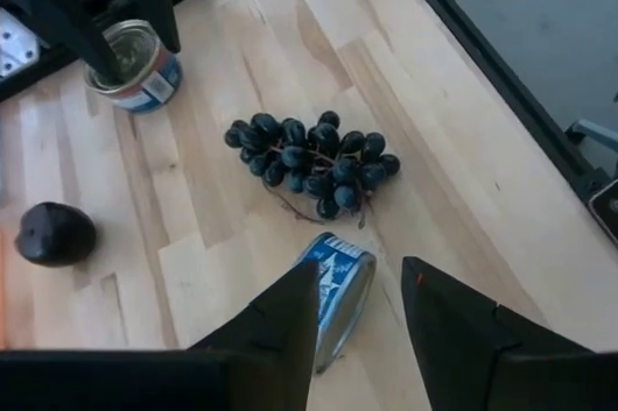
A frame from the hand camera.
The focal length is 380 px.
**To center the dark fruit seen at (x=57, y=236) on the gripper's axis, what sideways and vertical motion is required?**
23.7 cm left and 7.7 cm down

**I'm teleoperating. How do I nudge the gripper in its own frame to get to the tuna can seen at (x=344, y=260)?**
0.1 cm left, 4.7 cm down and 9.4 cm forward

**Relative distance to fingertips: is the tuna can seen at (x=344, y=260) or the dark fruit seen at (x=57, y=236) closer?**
the tuna can

